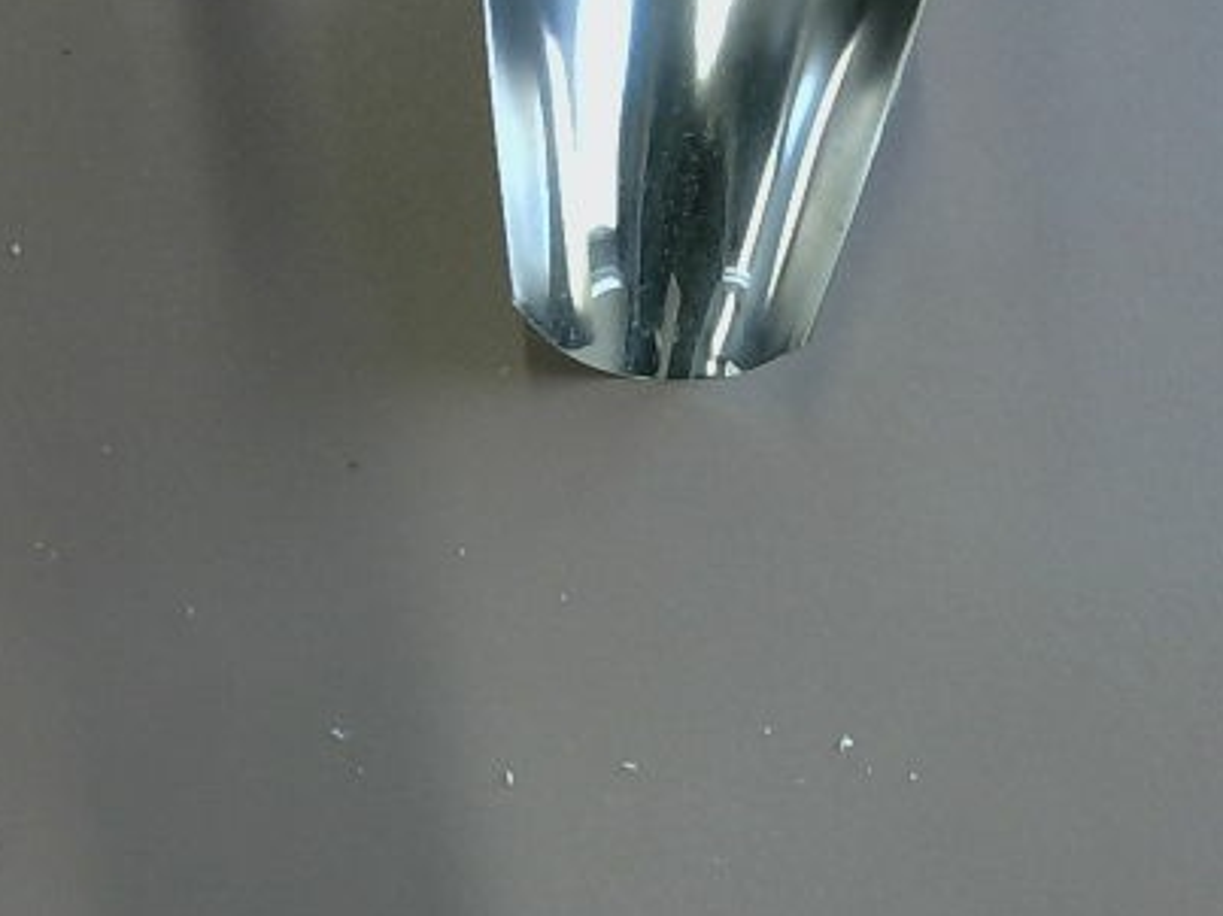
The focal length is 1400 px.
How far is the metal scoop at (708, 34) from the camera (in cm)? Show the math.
Physical span ≈ 9.2 cm
Edge pixels: (490, 34), (911, 34)
Span in the image = 911 - 490 = 421 px
Distance from the camera = focal length × physical span / span in the image = 1400 × 9.2 / 421 = 30.6 cm
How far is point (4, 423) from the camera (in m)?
0.341
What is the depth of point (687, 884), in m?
0.337
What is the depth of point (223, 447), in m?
0.340
